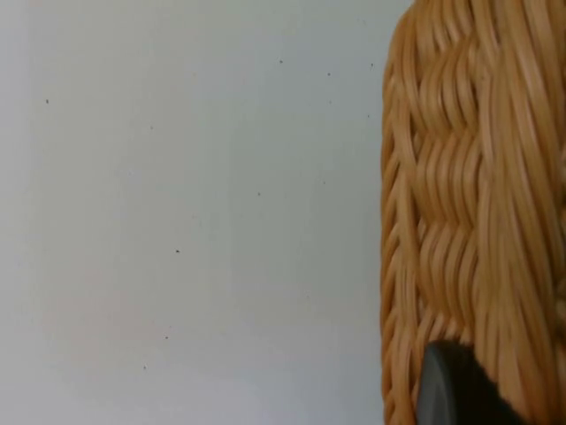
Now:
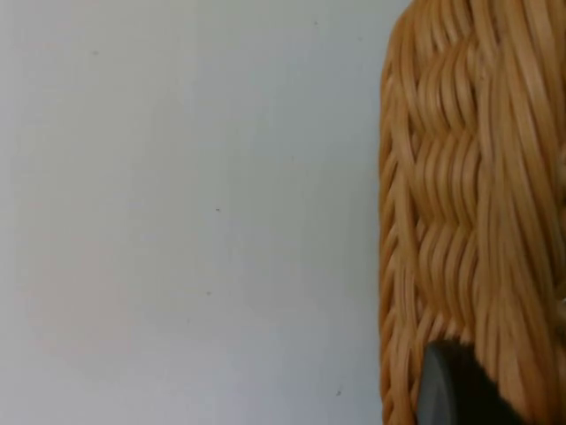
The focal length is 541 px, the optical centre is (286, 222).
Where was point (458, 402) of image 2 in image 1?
on the gripper
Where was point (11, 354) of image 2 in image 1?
out of view
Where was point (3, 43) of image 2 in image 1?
out of view
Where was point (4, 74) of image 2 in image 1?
out of view
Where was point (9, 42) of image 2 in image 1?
out of view
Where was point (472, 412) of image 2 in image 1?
on the gripper
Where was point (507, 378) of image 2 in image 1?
on the gripper
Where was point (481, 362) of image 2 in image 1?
on the gripper
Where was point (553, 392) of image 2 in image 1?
on the gripper
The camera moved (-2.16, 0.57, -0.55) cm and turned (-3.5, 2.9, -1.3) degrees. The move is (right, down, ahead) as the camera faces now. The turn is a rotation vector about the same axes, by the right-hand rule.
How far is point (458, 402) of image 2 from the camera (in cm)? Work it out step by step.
Match in image 1: it moves with the camera, so can't triangulate
Depth ≈ 9.1 cm
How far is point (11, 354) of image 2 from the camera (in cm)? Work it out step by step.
Match in image 1: out of view, so can't triangulate
Depth ≈ 18.1 cm
